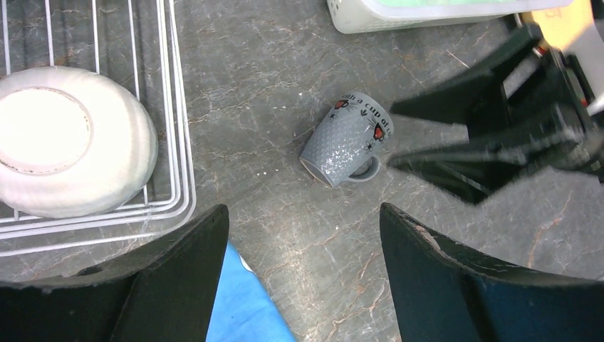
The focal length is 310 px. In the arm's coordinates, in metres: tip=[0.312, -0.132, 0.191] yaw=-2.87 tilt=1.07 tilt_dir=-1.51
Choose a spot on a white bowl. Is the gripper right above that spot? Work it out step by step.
White bowl: pixel (78, 137)
Spot straight below the gripper: (243, 214)
Gap right in the picture ≈ -0.121 m
Gap up in the picture ≈ 0.048 m
Picture right, in the arm's axes = (cos(yaw), sin(yaw)) = (cos(-2.87), sin(-2.87)) = (-0.963, -0.268)
Picture up, in the arm's axes = (-sin(yaw), cos(yaw)) = (0.268, -0.963)
Move = gap right × picture right + gap up × picture up = -0.121 × (-0.963, -0.268) + 0.048 × (0.268, -0.963) = (0.129, -0.014) m
Goal = tip + move = (0.312, -0.132) + (0.129, -0.014) = (0.441, -0.146) m
Length of the move = √(0.129² + (-0.014)²) = 0.130 m
Lined up (within 0.02 m)? 0.130 ≥ 0.02, so no
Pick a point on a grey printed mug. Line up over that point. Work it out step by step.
Grey printed mug: pixel (353, 132)
Spot straight below the gripper: (243, 214)
Gap right in the picture ≈ 0.095 m
Gap up in the picture ≈ 0.079 m
Picture right, in the arm's axes = (cos(yaw), sin(yaw)) = (cos(-2.87), sin(-2.87)) = (-0.963, -0.268)
Picture up, in the arm's axes = (-sin(yaw), cos(yaw)) = (0.268, -0.963)
Move = gap right × picture right + gap up × picture up = 0.095 × (-0.963, -0.268) + 0.079 × (0.268, -0.963) = (-0.070, -0.102) m
Goal = tip + move = (0.312, -0.132) + (-0.070, -0.102) = (0.242, -0.234) m
Length of the move = √((-0.070)² + (-0.102)²) = 0.124 m
Lined up before moving (within 0.02 m)? 0.124 ≥ 0.02, so no
